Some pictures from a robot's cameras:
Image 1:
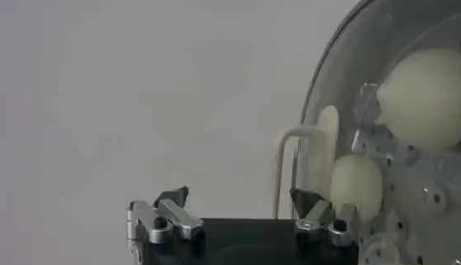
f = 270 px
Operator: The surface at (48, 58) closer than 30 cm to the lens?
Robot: No
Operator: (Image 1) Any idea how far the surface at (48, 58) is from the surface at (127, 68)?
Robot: 14.1 cm
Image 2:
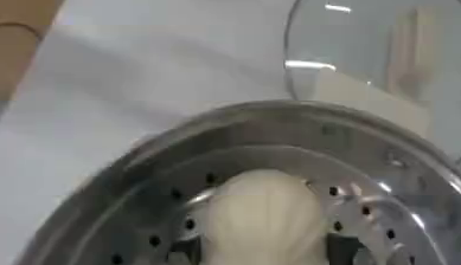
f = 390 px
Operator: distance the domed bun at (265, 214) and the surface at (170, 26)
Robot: 32.8 cm
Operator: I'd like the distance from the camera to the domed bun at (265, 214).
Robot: 18.7 cm
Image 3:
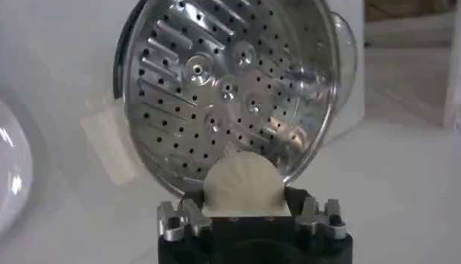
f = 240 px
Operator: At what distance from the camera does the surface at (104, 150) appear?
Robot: 41.7 cm
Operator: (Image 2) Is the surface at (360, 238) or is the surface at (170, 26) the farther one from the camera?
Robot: The surface at (170, 26)
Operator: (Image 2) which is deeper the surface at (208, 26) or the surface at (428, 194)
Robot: The surface at (208, 26)
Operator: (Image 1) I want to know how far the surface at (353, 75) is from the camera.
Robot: 28.8 cm
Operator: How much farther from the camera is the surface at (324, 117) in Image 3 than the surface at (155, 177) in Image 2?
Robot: 11.0 cm
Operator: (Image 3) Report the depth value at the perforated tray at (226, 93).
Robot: 34.8 cm
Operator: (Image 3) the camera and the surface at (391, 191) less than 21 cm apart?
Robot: No
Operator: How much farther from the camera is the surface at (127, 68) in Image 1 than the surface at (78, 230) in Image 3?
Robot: 6.8 cm
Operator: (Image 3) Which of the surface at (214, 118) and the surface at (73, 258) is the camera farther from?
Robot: The surface at (73, 258)
